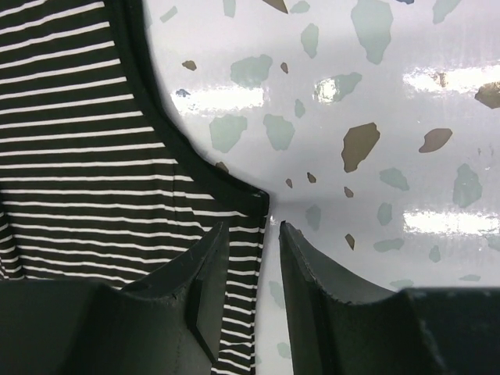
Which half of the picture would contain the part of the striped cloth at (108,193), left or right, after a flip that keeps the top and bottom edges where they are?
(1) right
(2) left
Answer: (1) right
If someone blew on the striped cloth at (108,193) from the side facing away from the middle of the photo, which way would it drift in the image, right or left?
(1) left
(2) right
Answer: (2) right
